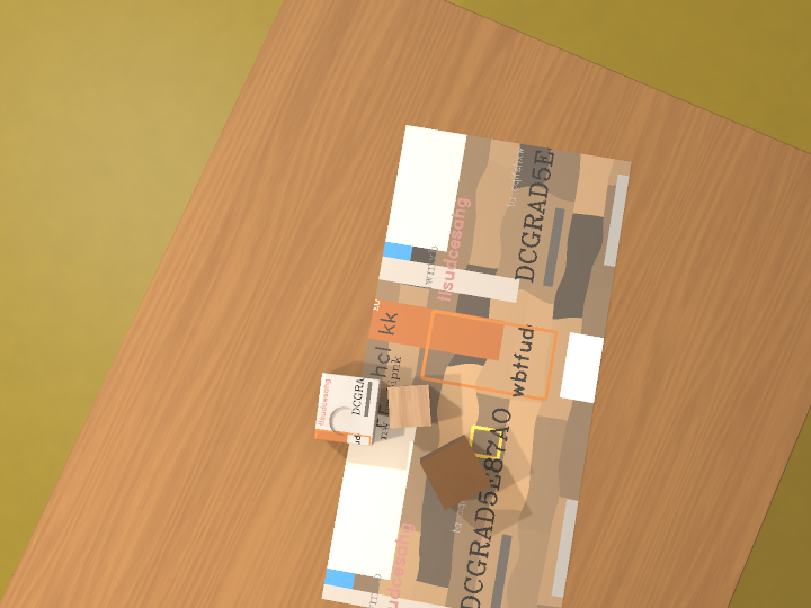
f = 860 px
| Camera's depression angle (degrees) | 85 degrees |
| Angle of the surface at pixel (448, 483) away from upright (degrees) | 90 degrees |
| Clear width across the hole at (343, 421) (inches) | 1.2 inches |
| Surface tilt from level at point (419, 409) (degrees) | 0 degrees |
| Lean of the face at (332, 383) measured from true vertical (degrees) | 90 degrees |
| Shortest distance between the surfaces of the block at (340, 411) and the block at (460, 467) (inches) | 2.2 inches |
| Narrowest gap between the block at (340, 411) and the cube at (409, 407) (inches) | 0.4 inches |
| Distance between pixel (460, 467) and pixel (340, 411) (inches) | 5.6 inches |
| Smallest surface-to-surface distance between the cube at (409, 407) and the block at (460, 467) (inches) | 1.1 inches |
